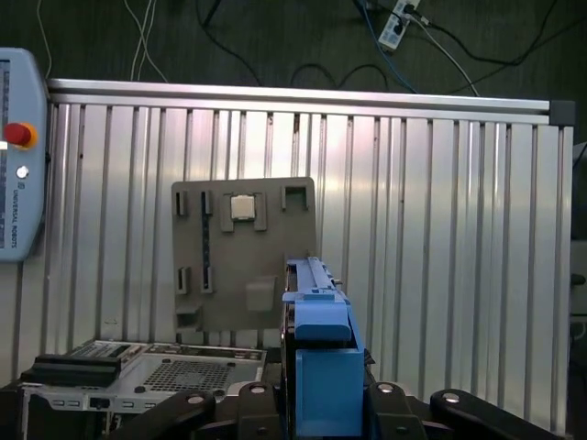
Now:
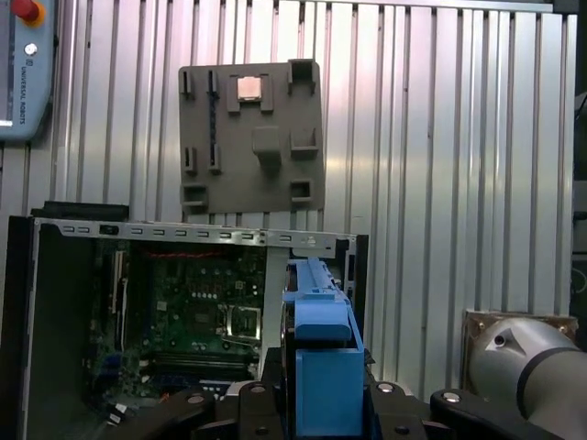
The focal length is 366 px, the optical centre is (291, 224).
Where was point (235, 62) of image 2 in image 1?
[228, 176]
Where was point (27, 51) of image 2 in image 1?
[19, 175]
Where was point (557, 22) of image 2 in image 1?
[553, 131]
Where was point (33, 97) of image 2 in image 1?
[25, 220]
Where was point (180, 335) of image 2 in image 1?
out of view
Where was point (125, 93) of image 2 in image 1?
[117, 208]
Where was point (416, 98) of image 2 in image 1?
[413, 210]
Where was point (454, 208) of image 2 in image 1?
[450, 322]
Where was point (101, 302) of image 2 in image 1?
[95, 425]
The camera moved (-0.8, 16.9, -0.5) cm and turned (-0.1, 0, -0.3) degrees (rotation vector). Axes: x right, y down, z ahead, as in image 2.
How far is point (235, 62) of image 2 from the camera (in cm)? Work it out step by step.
Same point in image 1: (228, 176)
Lens distortion: small
With the camera's turn undone = (228, 176) rotated by (0.1, 0, 0.3) degrees = (228, 175)
Disparity in y = 175 - 62 = 113 px
Pixels from centre = 175 - 224 = -49 px
Depth = (focal length * move down - pixels from centre * move ahead) / disparity = (366 * 16.9 - (-49) * (-0.5)) / 113 = (6185.4 - 24.5) / 113 = 6160.9 / 113 = 54.5 cm
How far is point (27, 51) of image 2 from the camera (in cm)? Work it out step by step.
Same point in image 1: (19, 175)
Lens distortion: small
With the camera's turn undone = (19, 175) rotated by (0.1, 0, 0.3) degrees = (19, 173)
Disparity in y = 173 - 51 = 122 px
Pixels from centre = 173 - 224 = -51 px
Depth = (focal length * move down - pixels from centre * move ahead) / disparity = (366 * 16.9 - (-51) * (-0.5)) / 122 = (6185.4 - 25.5) / 122 = 6159.9 / 122 = 50.5 cm
